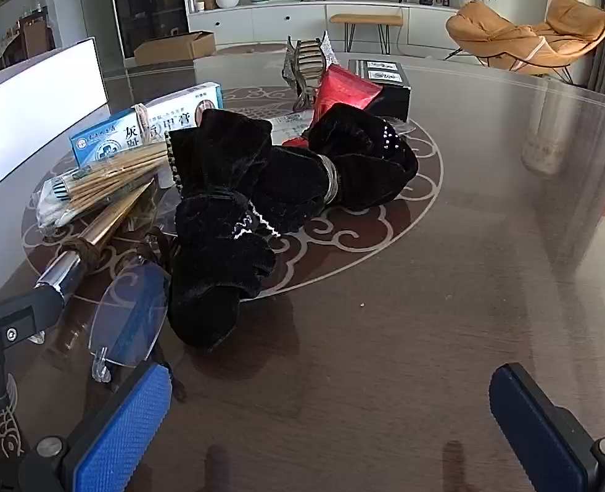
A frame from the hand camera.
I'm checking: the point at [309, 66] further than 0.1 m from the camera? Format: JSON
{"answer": true}
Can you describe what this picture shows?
A gripper reaches over a shiny brown table holding a bundle of black velvety fabric, glasses, small boxes, wooden sticks and a red packet, with a tan chair and white cabinets behind.
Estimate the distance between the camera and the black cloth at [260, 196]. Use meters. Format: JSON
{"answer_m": 0.180}
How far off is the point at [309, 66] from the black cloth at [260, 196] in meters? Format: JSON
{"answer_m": 0.186}
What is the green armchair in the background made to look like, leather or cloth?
The armchair is tan, not green; it looks like leather.
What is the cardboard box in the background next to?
The cardboard box is next to the white cabinets.
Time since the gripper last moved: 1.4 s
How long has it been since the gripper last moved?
It has been 1.4 s since the gripper last moved.
